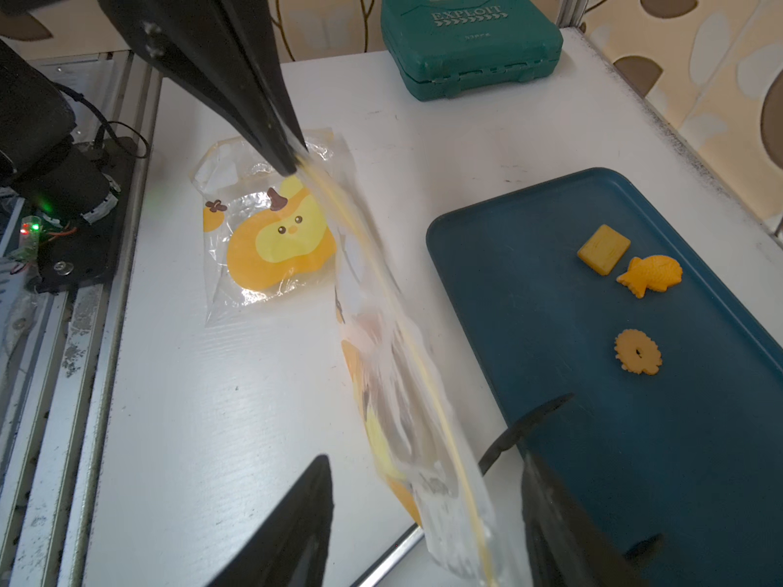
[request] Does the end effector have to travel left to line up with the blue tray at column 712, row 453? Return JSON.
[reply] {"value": false}
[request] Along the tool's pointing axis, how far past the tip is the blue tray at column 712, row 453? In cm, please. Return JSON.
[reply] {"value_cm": 12}
